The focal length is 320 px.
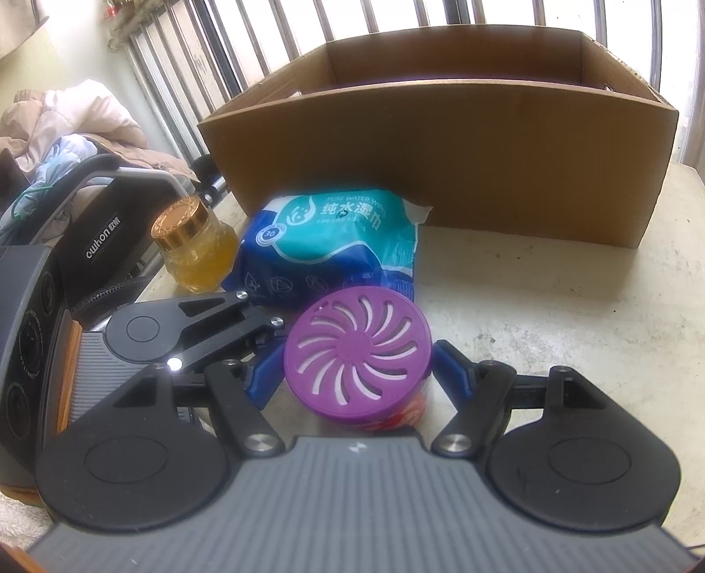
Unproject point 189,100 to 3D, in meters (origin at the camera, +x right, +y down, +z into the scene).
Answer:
(-0.711, -0.731, 1.144)

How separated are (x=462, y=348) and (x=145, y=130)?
6.050 feet

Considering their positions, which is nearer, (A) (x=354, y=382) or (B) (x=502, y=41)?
(A) (x=354, y=382)

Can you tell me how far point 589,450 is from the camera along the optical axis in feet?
0.155

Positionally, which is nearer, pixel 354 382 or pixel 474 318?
pixel 354 382

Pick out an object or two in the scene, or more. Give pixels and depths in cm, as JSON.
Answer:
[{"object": "black case", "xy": [101, 247], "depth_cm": 47.7}, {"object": "purple slotted lid", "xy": [357, 352], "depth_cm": 12.1}, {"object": "open cardboard box", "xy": [439, 175], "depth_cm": 23.9}, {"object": "pale table", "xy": [551, 308], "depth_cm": 20.3}]

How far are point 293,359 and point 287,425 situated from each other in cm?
9.9

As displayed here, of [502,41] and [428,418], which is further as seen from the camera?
[502,41]

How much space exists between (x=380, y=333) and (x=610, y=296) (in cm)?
19.2

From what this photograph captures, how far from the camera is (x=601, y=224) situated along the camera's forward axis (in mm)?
208

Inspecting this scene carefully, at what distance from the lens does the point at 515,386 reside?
84 mm

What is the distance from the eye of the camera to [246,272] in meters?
0.238

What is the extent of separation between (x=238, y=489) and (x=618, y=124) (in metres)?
0.252

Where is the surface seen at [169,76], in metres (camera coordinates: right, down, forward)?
(-0.803, -0.840, 1.072)

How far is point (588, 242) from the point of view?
227mm

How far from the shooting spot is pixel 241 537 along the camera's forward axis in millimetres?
35

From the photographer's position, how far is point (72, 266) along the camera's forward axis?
42.8cm

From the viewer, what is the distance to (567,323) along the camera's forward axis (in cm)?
19.2
